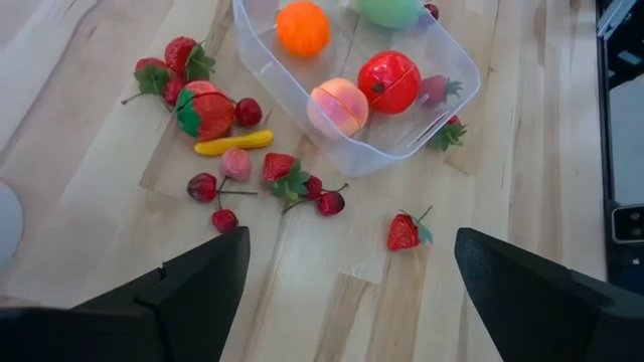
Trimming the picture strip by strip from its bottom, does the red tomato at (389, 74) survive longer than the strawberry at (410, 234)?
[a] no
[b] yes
[b] yes
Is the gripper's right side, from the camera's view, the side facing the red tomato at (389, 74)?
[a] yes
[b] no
[a] yes
